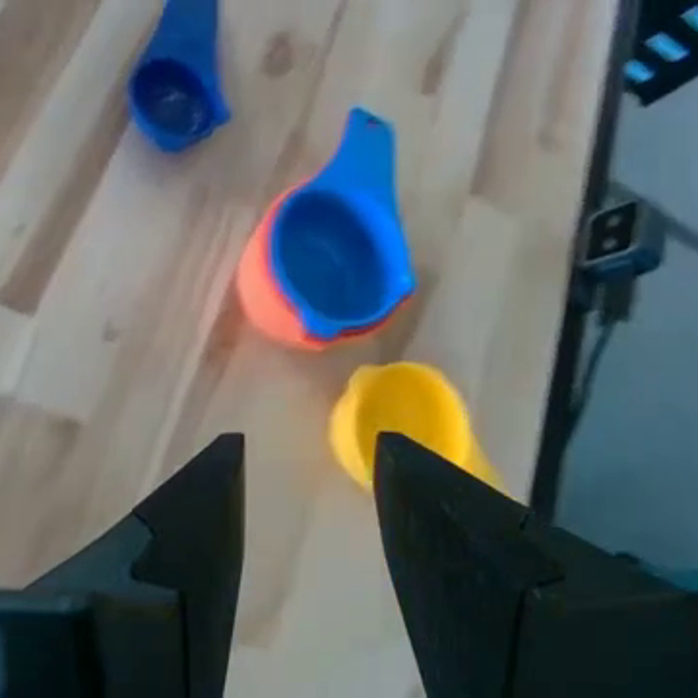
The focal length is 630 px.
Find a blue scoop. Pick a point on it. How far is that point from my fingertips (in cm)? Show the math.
Where the fingertips would meet: pixel (318, 464), depth ≈ 11.0 cm
Blue scoop: pixel (181, 109), depth ≈ 36.3 cm
Ahead = object depth − fingertip depth = 36.3 − 11.0 = 25.3 cm
Right of the fingertips ≈ -5.6 cm
Down from the fingertips ≈ -16.1 cm
Total distance = √(ahead² + right² + down²) = √(25.3² + (-5.6)² + (-16.1)²) = 30.5 cm
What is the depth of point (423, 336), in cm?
39.8
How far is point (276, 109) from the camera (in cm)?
39.5
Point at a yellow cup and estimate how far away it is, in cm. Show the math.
Pixel: (400, 398)
Edge pixels: (330, 423), (470, 427)
Apparent size = √((470 − 330)² + (427 − 423)²) = 140 px
True size ≈ 7.5 cm
Distance = focal length × true size / apparent size = 630 × 7.5 / 140 = 33.8 cm
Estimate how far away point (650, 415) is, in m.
1.600
